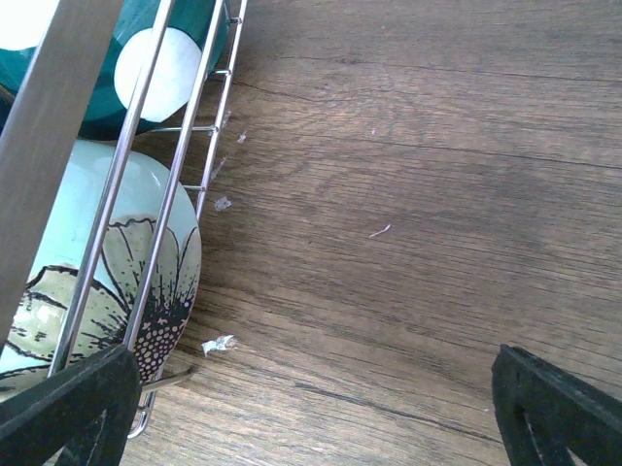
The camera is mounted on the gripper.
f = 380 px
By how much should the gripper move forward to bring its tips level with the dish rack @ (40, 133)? 0.5 centimeters.
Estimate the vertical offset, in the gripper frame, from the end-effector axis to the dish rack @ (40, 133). 5.8 centimeters up.
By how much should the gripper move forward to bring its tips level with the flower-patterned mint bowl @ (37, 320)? 1.7 centimeters.
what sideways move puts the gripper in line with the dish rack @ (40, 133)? 5.6 centimeters left.
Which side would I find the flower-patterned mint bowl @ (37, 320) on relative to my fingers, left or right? Left.
